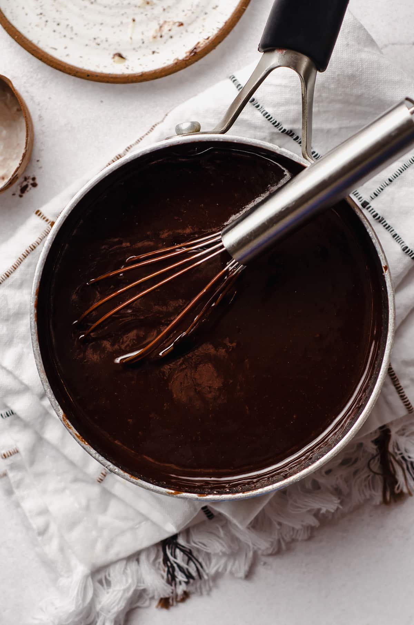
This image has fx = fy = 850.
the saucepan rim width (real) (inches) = 7
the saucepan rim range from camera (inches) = 17
